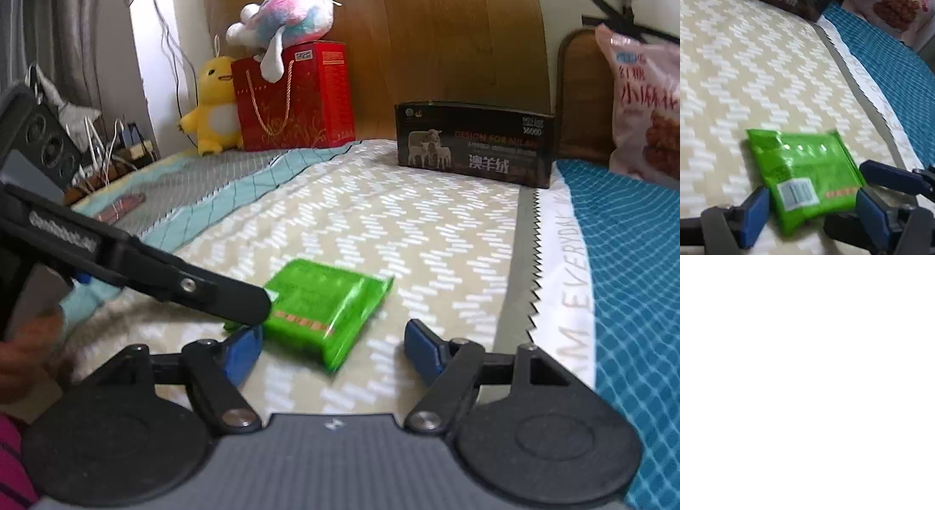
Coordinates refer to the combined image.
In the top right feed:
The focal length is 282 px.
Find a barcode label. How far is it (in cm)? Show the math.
Location: (798, 194)
Endpoints: (791, 178), (802, 206)
Apparent size = √((802 - 791)² + (206 - 178)²) = 30 px
True size ≈ 1.7 cm
Distance = focal length · true size / apparent size = 282 · 1.7 / 30 = 16.0 cm
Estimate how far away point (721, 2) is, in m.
0.29
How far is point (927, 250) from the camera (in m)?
0.07
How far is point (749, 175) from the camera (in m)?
0.16
